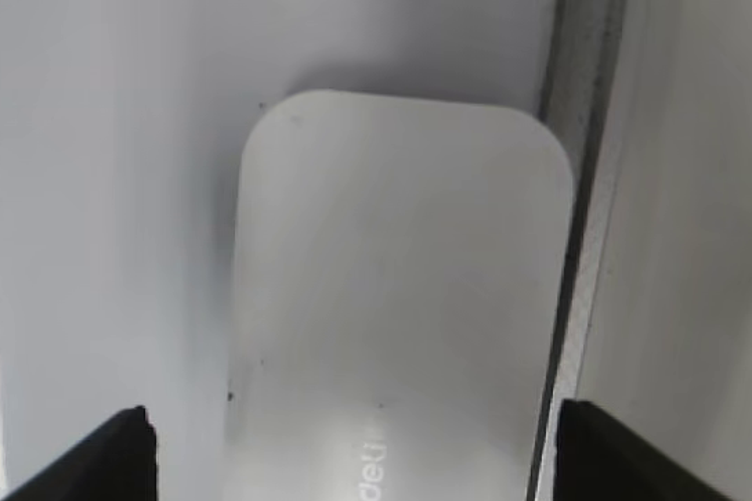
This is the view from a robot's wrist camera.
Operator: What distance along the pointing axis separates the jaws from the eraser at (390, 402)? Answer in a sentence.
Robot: Moving straight along its axis, the tool tip reaches the level of the eraser at (390, 402) after 0.7in.
